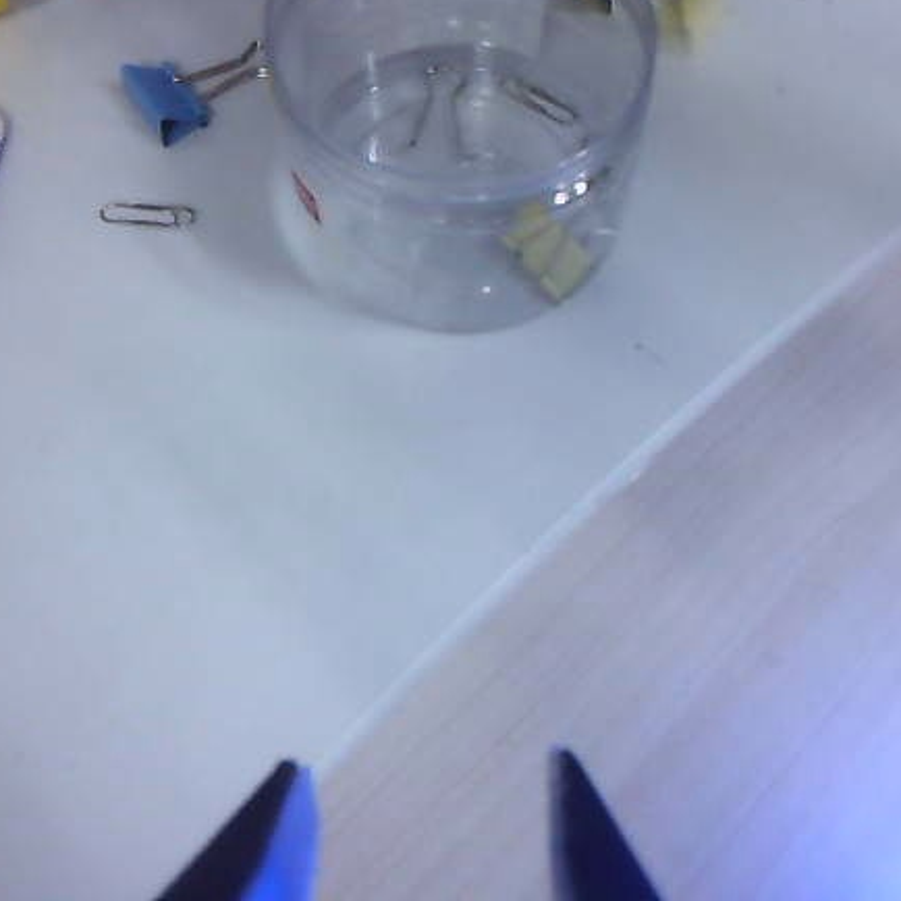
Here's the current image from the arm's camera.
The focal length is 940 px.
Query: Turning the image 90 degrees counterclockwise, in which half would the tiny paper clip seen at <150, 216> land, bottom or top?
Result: bottom
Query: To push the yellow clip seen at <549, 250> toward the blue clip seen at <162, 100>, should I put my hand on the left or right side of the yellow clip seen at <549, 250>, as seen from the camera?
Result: right
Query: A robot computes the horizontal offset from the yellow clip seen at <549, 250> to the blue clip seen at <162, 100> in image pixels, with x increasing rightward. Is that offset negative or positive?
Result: negative
